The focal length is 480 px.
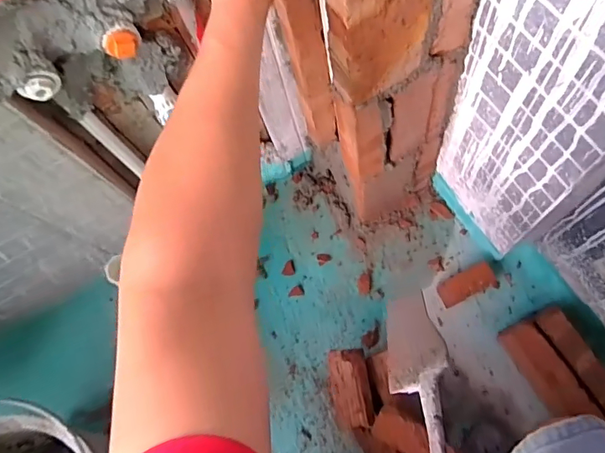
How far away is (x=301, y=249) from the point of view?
985 millimetres

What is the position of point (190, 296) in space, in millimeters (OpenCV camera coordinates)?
(-61, 38, 295)

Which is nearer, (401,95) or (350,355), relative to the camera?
(401,95)

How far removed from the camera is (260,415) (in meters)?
0.284

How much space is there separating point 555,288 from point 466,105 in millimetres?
425

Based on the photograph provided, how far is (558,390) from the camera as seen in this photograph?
0.737m

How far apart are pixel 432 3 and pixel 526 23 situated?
4.08 inches

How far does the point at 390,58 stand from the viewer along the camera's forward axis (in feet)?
1.597

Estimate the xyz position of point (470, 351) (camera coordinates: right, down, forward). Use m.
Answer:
(0.318, 0.230, 0.890)

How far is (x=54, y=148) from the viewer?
0.628 metres

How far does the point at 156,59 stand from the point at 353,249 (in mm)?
524

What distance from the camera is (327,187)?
101.2 centimetres

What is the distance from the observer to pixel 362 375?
0.770m

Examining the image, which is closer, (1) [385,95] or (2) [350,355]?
(1) [385,95]

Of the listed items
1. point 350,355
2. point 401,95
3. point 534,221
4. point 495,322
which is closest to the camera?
point 401,95

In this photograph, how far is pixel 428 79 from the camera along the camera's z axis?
579 mm

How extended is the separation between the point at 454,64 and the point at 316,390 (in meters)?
0.620

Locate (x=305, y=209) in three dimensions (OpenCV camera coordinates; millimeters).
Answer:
(13, -39, 1007)

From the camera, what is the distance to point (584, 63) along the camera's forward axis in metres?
0.407

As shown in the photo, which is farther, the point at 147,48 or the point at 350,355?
the point at 350,355

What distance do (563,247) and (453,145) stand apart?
0.257m

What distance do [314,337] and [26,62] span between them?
2.103 feet

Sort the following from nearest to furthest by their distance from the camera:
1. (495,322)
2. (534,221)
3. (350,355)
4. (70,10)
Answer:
(70,10), (534,221), (350,355), (495,322)
